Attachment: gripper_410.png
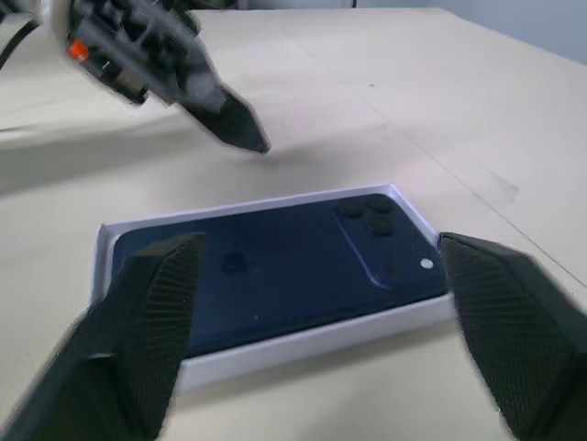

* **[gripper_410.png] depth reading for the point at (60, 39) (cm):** 18.3
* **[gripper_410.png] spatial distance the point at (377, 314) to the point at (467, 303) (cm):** 7.9
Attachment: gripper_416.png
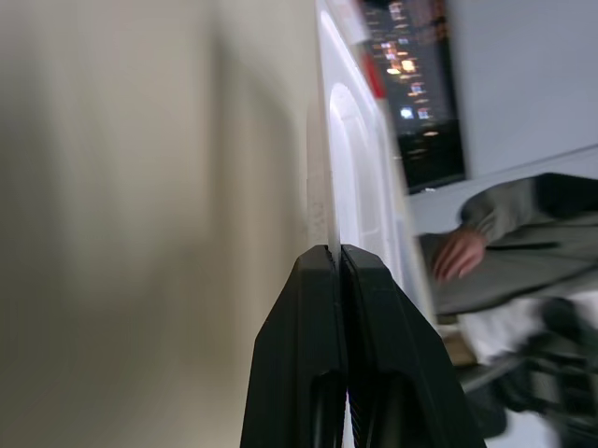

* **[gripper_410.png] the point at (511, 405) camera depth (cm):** 6.9
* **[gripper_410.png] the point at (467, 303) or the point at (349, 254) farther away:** point at (349, 254)
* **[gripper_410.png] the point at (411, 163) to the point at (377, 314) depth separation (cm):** 12.0
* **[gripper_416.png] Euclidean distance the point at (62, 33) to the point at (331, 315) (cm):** 9.6
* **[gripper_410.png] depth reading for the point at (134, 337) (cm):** 6.1
